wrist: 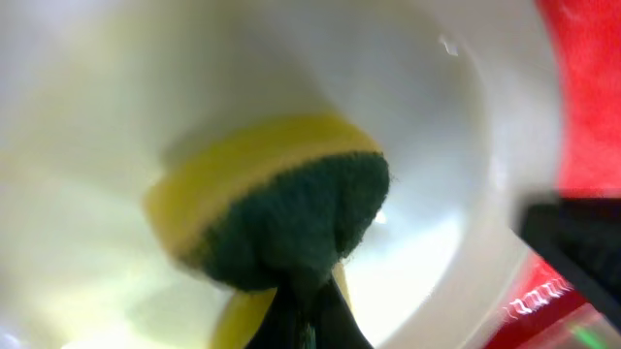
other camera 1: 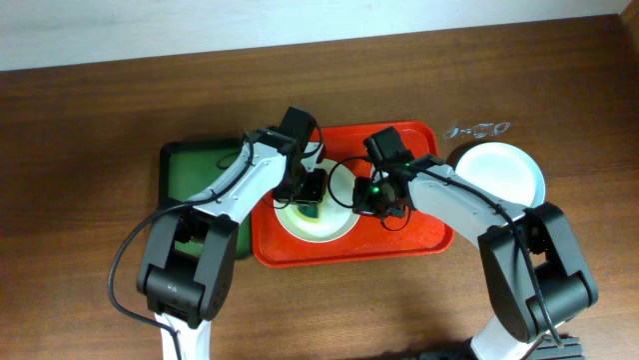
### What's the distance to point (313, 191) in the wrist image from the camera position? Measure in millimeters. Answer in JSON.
{"result_mm": 90}

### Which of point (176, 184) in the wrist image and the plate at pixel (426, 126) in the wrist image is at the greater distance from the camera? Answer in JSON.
{"result": "plate at pixel (426, 126) in the wrist image"}

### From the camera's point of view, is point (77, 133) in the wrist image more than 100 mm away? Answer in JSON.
{"result": false}

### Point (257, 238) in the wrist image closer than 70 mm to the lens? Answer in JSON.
{"result": false}

